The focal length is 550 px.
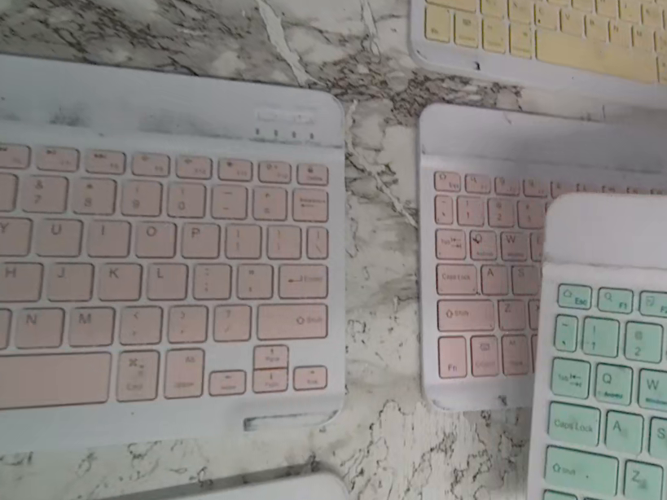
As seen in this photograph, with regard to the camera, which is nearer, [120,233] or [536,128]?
[120,233]

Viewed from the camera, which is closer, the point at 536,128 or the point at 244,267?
the point at 244,267

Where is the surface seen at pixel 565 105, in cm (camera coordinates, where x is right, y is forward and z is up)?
(13.3, 29.3, 7.9)

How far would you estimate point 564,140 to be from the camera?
0.939 feet

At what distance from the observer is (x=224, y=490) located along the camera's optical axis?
0.240 meters

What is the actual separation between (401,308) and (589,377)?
0.096m

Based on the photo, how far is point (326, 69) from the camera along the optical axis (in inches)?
11.25

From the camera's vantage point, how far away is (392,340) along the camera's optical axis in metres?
0.263

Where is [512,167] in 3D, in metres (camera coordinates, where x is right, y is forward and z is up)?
(0.096, 0.281, 0.042)

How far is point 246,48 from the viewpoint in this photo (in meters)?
0.285

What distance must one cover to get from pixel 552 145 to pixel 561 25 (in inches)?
2.90

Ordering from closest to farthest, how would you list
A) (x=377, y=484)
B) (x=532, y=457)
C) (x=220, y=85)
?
1. (x=532, y=457)
2. (x=377, y=484)
3. (x=220, y=85)

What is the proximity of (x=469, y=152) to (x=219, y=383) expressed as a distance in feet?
0.508

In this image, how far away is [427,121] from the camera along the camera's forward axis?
28.0 cm

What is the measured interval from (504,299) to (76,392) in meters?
0.182

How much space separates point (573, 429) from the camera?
202 mm

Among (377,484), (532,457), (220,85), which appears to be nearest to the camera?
(532,457)

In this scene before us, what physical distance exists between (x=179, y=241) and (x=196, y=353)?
1.78 inches

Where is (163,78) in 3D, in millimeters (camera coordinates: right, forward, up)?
(-70, 273, 71)

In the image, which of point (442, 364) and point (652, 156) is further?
point (652, 156)

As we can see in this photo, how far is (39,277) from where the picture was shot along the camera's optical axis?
25.4 centimetres

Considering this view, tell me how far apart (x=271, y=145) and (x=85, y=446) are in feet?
0.440

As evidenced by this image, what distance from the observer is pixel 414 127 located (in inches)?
11.20
